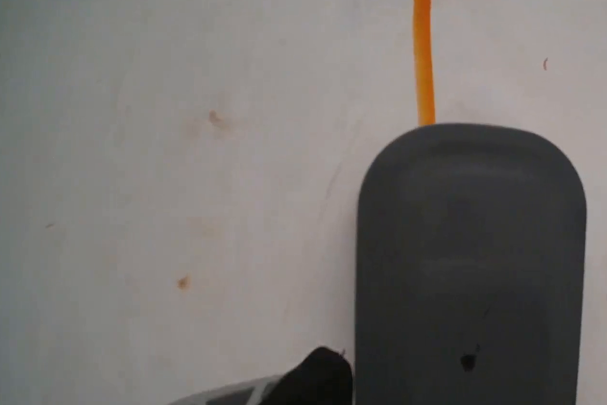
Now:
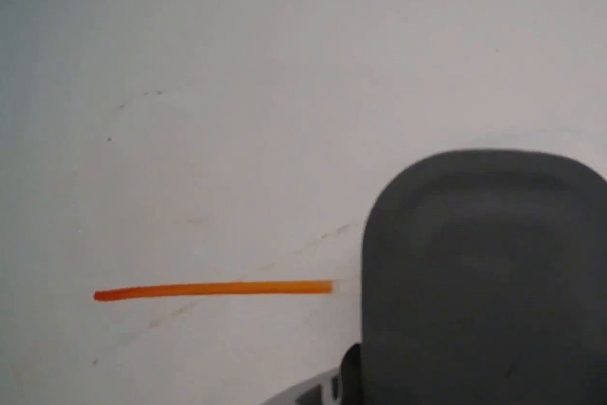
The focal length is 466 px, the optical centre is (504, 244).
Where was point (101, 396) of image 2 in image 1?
[88, 24]
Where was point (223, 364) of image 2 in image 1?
out of view
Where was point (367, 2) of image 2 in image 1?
out of view
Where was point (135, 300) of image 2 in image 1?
out of view
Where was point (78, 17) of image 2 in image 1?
out of view
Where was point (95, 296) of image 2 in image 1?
out of view
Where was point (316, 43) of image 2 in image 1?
out of view
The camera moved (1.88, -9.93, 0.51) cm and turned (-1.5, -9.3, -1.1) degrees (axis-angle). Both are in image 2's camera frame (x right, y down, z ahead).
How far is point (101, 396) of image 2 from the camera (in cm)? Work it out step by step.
Match in image 1: (88, 24)
Lens distortion: too large to triangulate
Depth ≈ 10.5 cm
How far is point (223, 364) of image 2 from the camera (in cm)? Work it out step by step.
Match in image 1: out of view, so can't triangulate
Depth ≈ 11.0 cm
